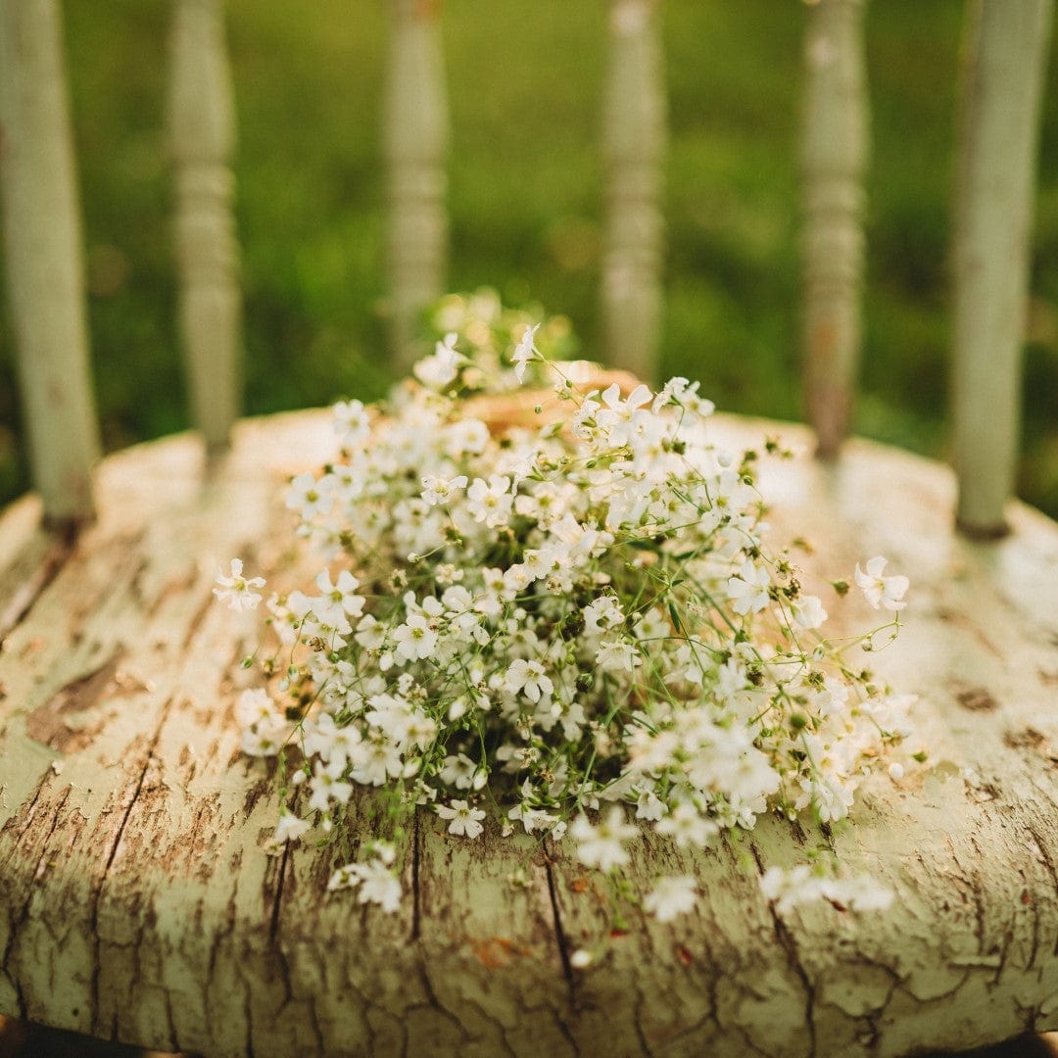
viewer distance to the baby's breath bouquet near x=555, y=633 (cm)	41.3
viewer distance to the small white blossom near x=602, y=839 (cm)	35.8
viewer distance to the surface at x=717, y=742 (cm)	35.8
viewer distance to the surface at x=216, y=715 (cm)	46.6
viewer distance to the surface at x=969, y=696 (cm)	47.8
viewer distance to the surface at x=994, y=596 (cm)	55.4
